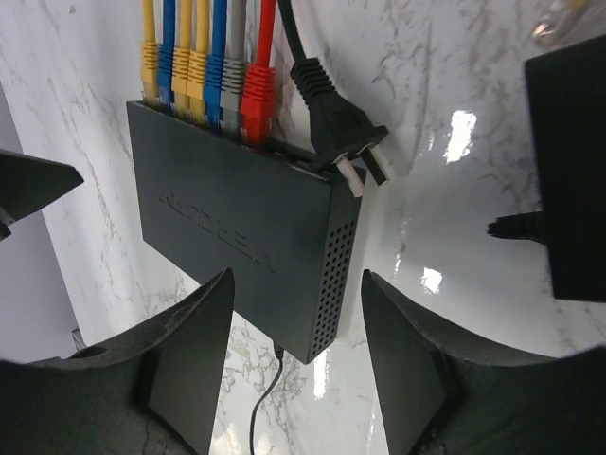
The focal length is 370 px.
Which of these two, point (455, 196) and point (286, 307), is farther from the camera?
point (286, 307)

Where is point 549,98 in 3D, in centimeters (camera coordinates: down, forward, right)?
(-2.7, 7.7, 5.2)

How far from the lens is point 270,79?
0.162 metres

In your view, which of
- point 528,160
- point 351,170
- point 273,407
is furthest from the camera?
point 273,407

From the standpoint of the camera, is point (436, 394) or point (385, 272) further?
point (385, 272)

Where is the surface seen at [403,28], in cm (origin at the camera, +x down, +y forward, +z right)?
(-6.9, 12.7, 3.6)

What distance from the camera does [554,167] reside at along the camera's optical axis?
8.0 cm

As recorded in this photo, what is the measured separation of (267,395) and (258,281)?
13.1 cm

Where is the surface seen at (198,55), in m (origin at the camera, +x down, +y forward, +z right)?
(-0.085, 0.182, -0.051)

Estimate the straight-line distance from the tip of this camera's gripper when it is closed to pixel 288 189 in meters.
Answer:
0.038

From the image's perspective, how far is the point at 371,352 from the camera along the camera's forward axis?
0.128 metres

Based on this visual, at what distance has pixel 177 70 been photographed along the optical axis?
19.6 cm

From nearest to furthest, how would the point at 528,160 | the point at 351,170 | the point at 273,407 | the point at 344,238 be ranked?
the point at 528,160, the point at 351,170, the point at 344,238, the point at 273,407

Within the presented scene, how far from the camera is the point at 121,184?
1.087 ft

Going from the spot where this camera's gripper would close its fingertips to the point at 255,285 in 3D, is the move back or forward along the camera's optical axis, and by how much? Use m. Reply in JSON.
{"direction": "forward", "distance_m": 0.046}

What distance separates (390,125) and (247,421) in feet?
0.927

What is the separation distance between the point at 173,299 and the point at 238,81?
231mm

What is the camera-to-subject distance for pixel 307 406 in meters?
0.246

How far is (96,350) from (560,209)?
0.342 ft

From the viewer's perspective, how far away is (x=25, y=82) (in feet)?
1.387

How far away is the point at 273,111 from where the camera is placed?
17.9 cm

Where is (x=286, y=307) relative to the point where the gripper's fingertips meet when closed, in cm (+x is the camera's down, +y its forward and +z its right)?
(1.8, 3.4, -0.5)

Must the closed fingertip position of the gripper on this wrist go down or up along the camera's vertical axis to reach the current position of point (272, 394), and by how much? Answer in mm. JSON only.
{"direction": "down", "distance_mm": 102}

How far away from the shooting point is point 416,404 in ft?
0.262

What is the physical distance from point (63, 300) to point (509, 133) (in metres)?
0.795

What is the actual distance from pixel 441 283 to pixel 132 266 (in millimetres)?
328
